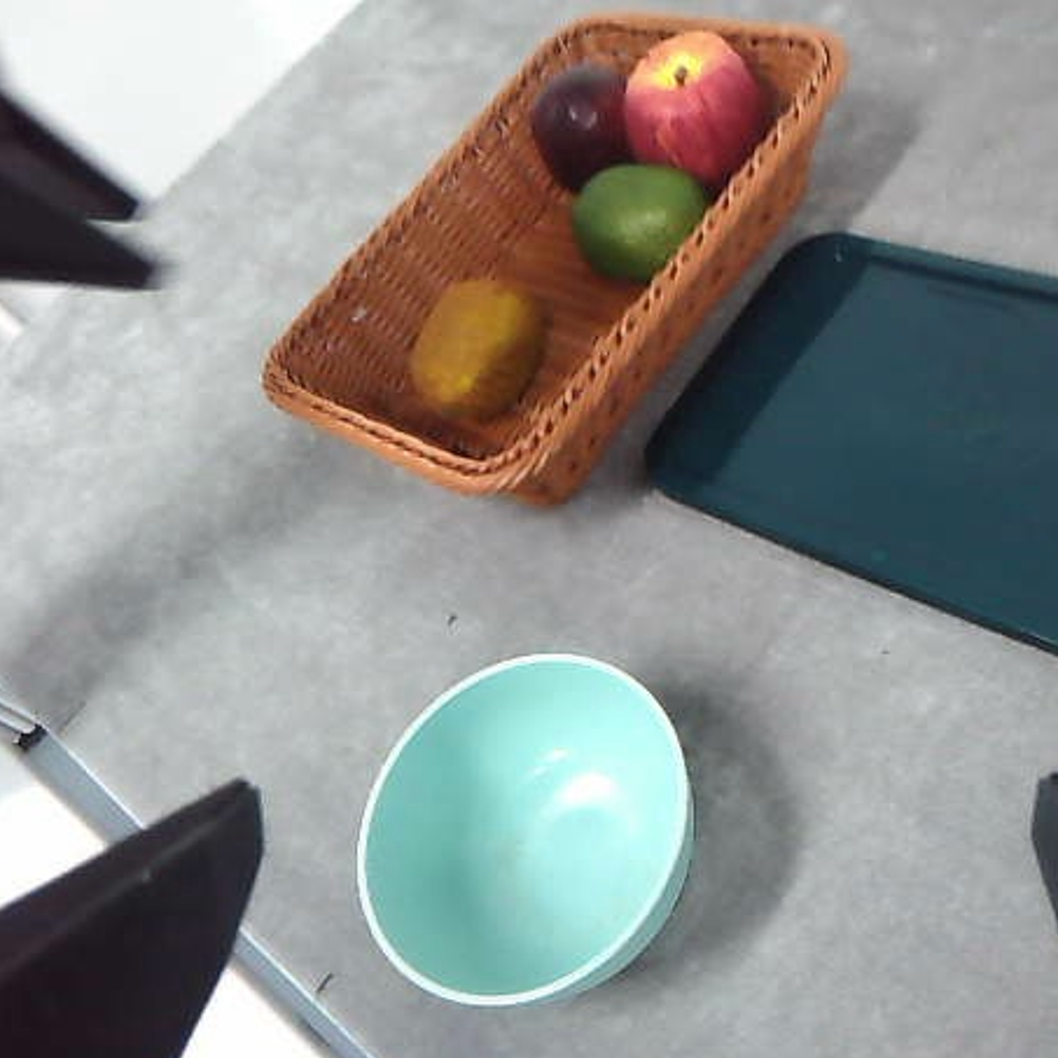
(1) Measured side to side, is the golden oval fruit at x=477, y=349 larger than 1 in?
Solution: yep
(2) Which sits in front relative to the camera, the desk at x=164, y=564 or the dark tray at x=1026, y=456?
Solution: the dark tray
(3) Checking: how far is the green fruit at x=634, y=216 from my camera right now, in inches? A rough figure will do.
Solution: 20 in
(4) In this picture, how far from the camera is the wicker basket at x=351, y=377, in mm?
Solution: 558 mm
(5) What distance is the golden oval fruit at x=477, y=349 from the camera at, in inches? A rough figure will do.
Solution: 19 in
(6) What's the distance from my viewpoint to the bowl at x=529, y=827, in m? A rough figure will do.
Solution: 0.41 m
